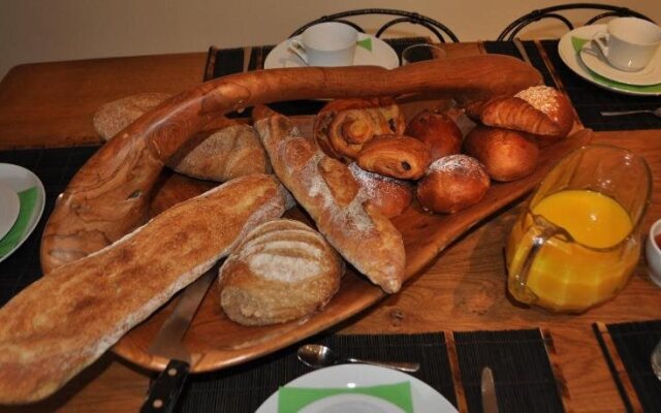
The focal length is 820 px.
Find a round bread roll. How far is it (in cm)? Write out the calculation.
Position in the image: (279, 274)
Edge pixels: (220, 299), (335, 251)
Apparent span = √((335 - 220)² + (299 - 251)²) = 125 px
Physical span ≈ 13.1 cm
Depth = focal length · physical span / apparent span = 820 · 13.1 / 125 = 85.9 cm
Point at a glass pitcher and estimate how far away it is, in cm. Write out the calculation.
Position in the image: (579, 231)
Edge pixels: (536, 304), (629, 151)
Apparent span = √((629 - 536)² + (304 - 151)²) = 179 px
Physical span ≈ 20.1 cm
Depth = focal length · physical span / apparent span = 820 · 20.1 / 179 = 92.1 cm
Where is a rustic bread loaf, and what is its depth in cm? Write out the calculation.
Position in the image: (334, 201)
Edge pixels: (255, 110), (400, 286)
Apparent span = √((400 - 255)² + (286 - 110)²) = 228 px
Physical span ≈ 25.9 cm
Depth = focal length · physical span / apparent span = 820 · 25.9 / 228 = 93.1 cm
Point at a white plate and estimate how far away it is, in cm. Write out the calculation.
Position in the image: (358, 59)
Edge pixels: (264, 60), (396, 54)
Apparent span = √((396 - 264)² + (60 - 54)²) = 132 px
Physical span ≈ 21.7 cm
Depth = focal length · physical span / apparent span = 820 · 21.7 / 132 = 134.8 cm
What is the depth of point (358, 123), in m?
1.032
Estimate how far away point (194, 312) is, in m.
0.875
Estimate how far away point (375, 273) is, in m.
0.861
